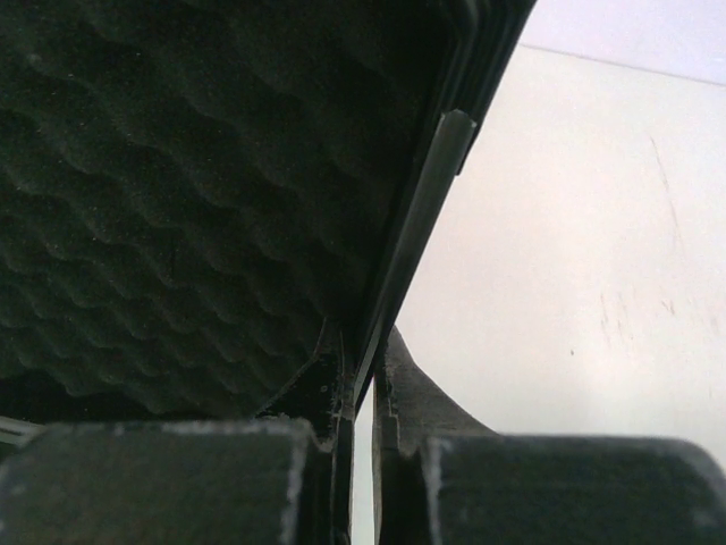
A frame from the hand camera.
Question: Could you estimate how far the spot at (10,66) is from the camera?
Answer: 0.127 meters

Question: Which has the larger distance to the camera, the spot at (540,351) or the spot at (110,390)?
Answer: The spot at (540,351)

Question: Distance of the spot at (667,421) from the lens?
Answer: 0.311 meters

Question: Report the depth value at the spot at (703,285).
Answer: 0.368 meters

Question: what is distance of the spot at (479,76) to the camera
Answer: 0.075 meters

Question: how far away is the spot at (616,413) from the camera in this shot
Answer: 0.309 meters

